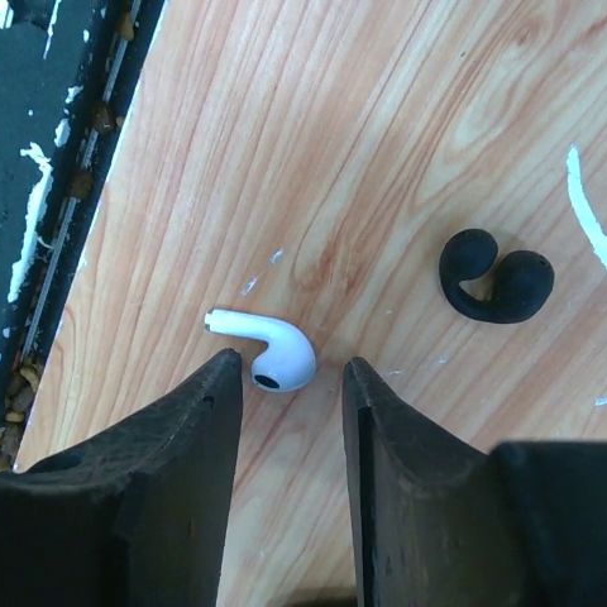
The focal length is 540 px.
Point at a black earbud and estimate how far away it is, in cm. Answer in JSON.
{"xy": [524, 277], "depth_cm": 12.5}
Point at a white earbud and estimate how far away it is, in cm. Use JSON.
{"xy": [285, 366], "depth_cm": 14.9}
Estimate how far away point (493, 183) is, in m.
0.13
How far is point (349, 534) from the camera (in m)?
0.17
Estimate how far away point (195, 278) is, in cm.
14.3
